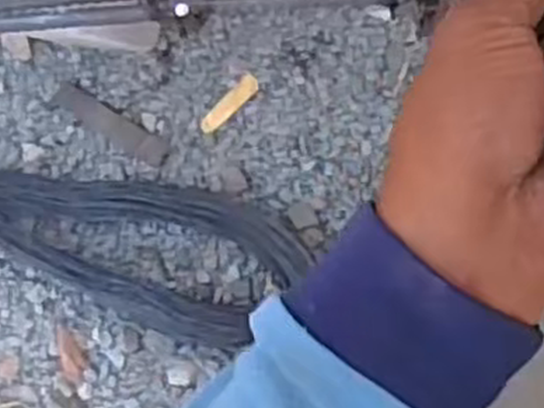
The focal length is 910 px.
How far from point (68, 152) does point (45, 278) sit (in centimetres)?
10.4

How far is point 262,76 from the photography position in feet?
2.347

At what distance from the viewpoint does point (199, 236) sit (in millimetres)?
722

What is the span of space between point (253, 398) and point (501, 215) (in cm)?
9.5

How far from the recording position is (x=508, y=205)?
0.281 m

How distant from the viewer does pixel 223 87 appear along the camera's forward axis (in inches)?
28.15

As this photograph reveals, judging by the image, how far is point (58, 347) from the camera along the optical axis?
73.4cm

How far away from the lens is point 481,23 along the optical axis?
297 millimetres

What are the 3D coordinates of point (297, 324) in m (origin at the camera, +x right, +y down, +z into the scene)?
(0.008, 0.038, 0.290)

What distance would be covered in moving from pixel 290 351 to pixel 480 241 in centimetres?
6.6

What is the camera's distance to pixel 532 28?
301mm

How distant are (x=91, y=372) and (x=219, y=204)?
0.569 ft

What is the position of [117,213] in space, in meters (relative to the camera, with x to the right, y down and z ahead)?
(-0.124, 0.008, 0.723)

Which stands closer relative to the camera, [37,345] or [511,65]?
[511,65]

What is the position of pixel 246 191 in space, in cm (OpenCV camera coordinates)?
(-2.1, -1.0, 71.8)

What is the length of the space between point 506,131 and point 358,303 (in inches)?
2.68

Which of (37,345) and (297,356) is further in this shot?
(37,345)

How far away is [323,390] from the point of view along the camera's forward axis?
0.923 feet

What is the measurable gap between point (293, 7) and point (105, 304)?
0.917ft

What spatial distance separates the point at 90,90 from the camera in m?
0.722

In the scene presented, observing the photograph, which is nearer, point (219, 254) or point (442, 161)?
point (442, 161)
